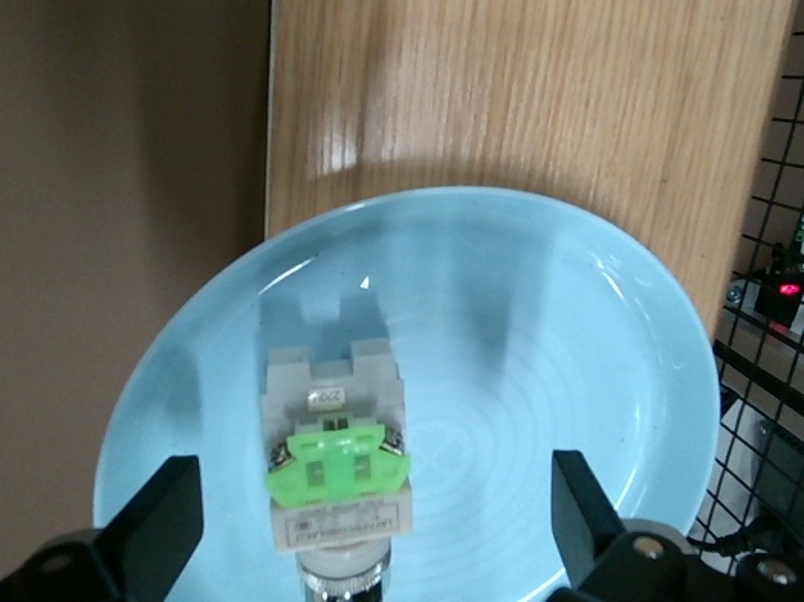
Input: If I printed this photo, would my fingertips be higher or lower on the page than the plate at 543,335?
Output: lower
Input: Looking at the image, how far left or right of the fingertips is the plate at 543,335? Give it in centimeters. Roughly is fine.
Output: 5cm to the right
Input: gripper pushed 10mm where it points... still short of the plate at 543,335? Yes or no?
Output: yes
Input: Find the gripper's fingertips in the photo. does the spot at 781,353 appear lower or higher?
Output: higher
